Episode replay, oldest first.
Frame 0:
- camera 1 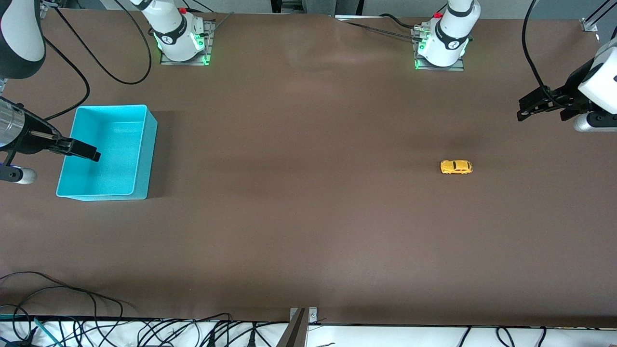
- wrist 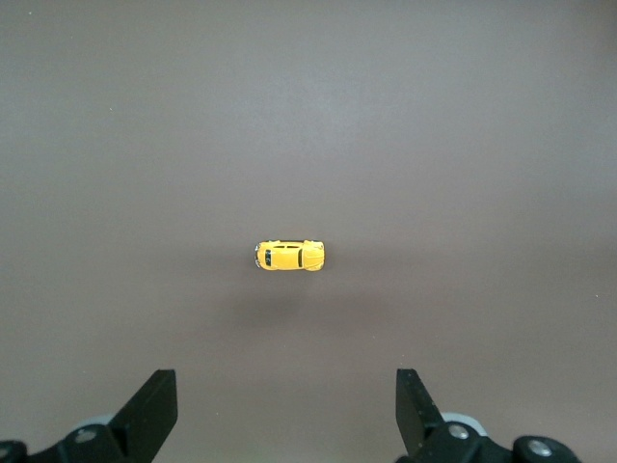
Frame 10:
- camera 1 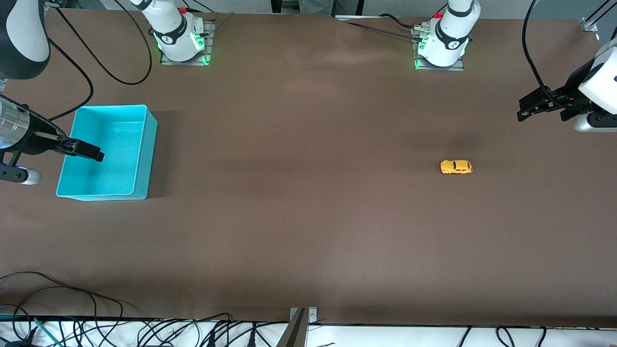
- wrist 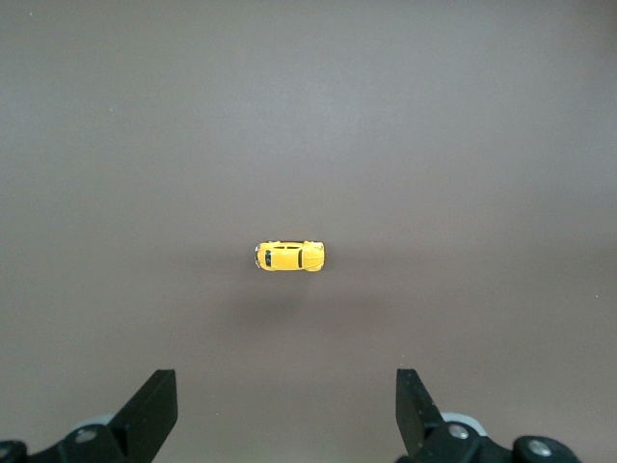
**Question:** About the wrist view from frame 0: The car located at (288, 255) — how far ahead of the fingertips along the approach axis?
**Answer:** 41 centimetres

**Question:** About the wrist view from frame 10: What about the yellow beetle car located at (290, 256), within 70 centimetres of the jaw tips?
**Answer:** yes

